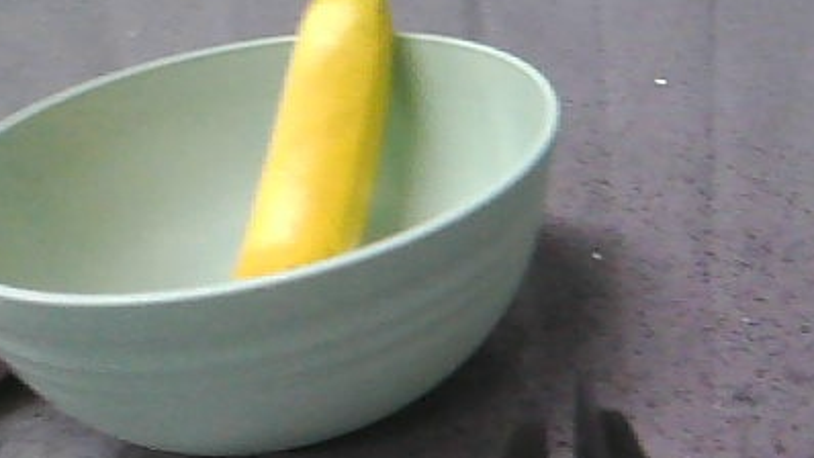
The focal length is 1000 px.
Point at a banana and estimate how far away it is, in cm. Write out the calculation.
Location: (326, 135)
Endpoints: (277, 117), (381, 144)
Apparent size = sqrt((381 - 277)^2 + (144 - 117)^2) = 107 px
Actual size: about 3.9 cm
Distance = focal length * actual size / apparent size = 1000 * 3.9 / 107 = 36.4 cm
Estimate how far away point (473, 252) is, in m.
0.282
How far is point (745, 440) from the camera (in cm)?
32.4
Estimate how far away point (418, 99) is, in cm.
40.8
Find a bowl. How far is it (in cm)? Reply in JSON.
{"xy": [80, 227], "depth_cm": 37.1}
